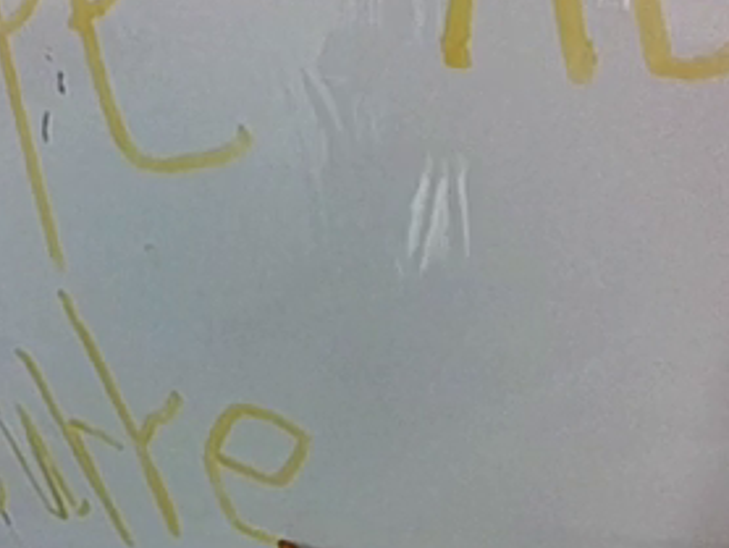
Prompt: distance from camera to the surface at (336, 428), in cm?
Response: 12.7 centimeters

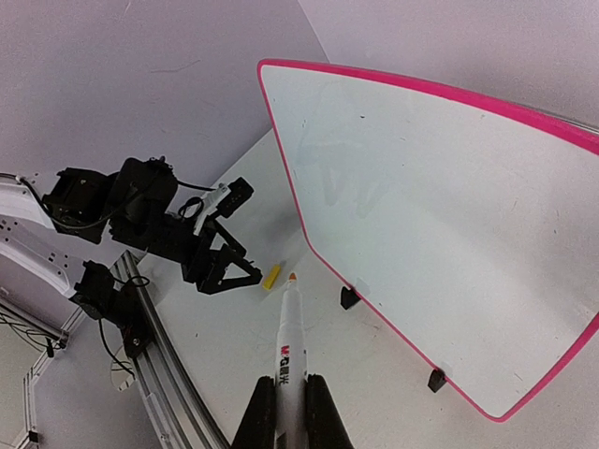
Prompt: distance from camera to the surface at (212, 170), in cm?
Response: 78.2 centimeters

